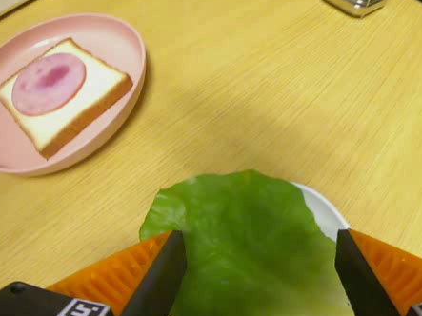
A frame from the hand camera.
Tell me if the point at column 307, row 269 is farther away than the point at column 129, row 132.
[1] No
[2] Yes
1
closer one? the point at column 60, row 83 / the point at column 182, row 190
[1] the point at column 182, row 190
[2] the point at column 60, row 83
1
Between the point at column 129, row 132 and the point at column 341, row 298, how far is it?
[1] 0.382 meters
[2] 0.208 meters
2
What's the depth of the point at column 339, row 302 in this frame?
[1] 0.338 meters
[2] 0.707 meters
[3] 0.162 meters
3
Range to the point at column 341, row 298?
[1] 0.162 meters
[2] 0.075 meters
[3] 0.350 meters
1
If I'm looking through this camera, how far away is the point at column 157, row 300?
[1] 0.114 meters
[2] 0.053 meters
1
